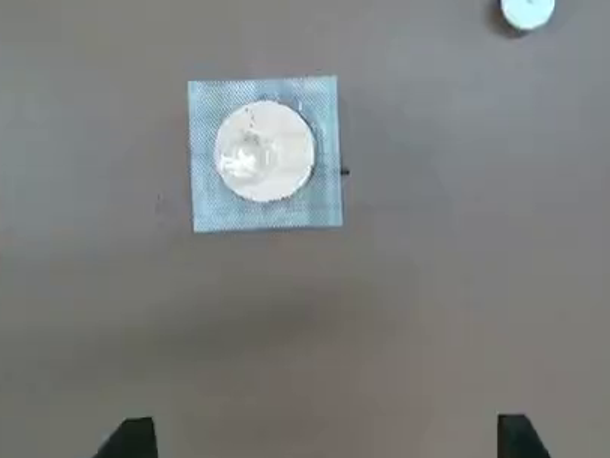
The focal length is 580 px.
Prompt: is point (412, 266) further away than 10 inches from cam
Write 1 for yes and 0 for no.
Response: 1

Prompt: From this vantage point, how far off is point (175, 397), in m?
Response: 0.67 metres.

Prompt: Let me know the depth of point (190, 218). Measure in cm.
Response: 64 centimetres.

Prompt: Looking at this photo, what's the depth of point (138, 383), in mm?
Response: 671 millimetres.

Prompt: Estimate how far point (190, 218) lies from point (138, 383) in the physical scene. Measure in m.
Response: 0.20 metres.

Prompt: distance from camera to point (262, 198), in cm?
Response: 49 centimetres.

